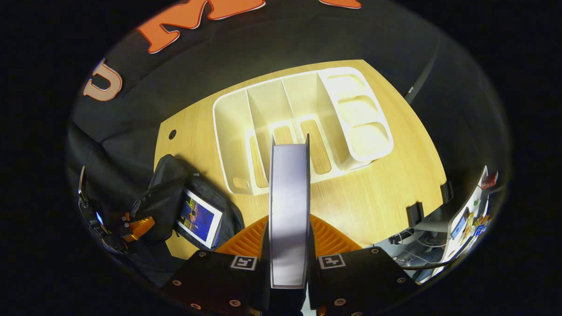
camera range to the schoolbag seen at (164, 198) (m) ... 0.282
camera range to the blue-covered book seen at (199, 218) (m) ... 0.364
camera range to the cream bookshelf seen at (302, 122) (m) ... 0.430
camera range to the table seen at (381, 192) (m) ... 0.331
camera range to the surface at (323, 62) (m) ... 0.496
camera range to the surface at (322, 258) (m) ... 0.065
